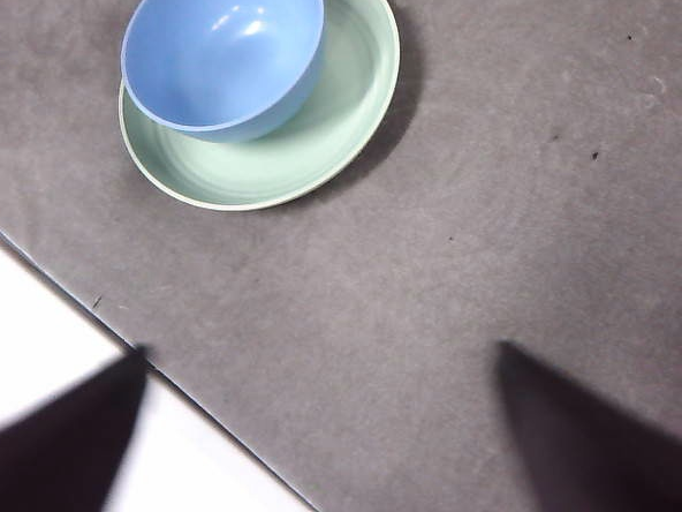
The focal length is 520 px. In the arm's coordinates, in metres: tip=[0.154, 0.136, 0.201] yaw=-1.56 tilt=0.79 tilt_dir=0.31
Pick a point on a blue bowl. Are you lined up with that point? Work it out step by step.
Blue bowl: at (222, 51)
Where the gripper would land if lowered vertically: (417, 405)
Gap right in the image ≈ -0.123 m
Gap up in the image ≈ 0.247 m
Image right, in the arm's axes = (cos(yaw), sin(yaw)) = (cos(-1.56), sin(-1.56)) = (0.011, -1.000)
Image up, in the arm's axes = (-sin(yaw), cos(yaw)) = (1.000, 0.011)
Move = gap right · image right + gap up · image up = -0.123 · (0.011, -1.000) + 0.247 · (1.000, 0.011) = (0.246, 0.126) m
Target = tip + move = (0.154, 0.136) + (0.246, 0.126) = (0.400, 0.262) m
Length of the move = √(0.246² + 0.126²) = 0.276 m
Lined up (within 0.02 m)? 0.276 ≥ 0.02, so no
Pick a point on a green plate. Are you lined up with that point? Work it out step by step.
Green plate: at (268, 171)
Where the gripper would land if lowered vertically: (417, 405)
Gap right in the image ≈ -0.089 m
Gap up in the image ≈ 0.151 m
Image right, in the arm's axes = (cos(yaw), sin(yaw)) = (cos(-1.56), sin(-1.56)) = (0.011, -1.000)
Image up, in the arm's axes = (-sin(yaw), cos(yaw)) = (1.000, 0.011)
Move = gap right · image right + gap up · image up = -0.089 · (0.011, -1.000) + 0.151 · (1.000, 0.011) = (0.150, 0.091) m
Target = tip + move = (0.154, 0.136) + (0.150, 0.091) = (0.304, 0.227) m
Length of the move = √(0.150² + 0.091²) = 0.175 m
Lined up (within 0.02 m)? 0.175 ≥ 0.02, so no
